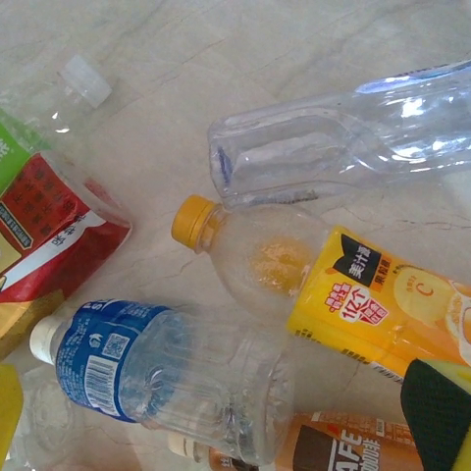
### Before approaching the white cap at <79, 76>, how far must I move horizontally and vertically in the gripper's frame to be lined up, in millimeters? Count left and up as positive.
(83, 56)

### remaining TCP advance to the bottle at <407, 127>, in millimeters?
132

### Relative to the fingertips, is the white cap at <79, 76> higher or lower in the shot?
higher

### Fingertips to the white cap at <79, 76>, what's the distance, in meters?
0.223

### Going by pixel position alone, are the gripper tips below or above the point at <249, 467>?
above

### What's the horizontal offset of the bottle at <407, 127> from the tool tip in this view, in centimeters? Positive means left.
-10.1

